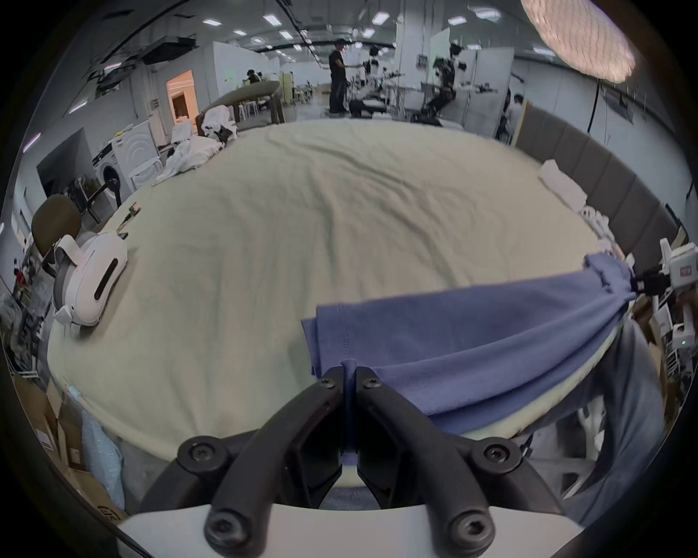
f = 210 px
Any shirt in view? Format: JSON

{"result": true}

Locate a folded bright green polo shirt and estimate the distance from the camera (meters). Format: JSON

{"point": null, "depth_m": null}

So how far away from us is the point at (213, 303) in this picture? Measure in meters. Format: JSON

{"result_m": 0.185}

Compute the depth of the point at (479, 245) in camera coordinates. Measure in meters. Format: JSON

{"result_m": 0.246}

